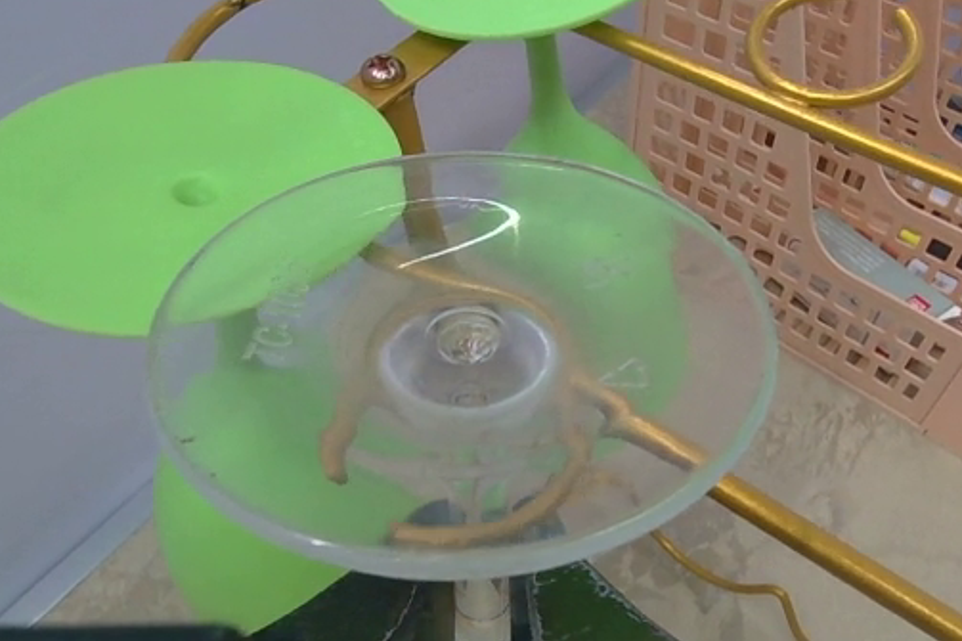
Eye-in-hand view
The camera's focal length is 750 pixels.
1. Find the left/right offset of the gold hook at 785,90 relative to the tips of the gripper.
right: 5.8cm
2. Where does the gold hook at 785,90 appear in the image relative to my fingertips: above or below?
above
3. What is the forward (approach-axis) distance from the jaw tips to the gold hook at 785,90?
5.6cm
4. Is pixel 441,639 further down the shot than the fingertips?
yes
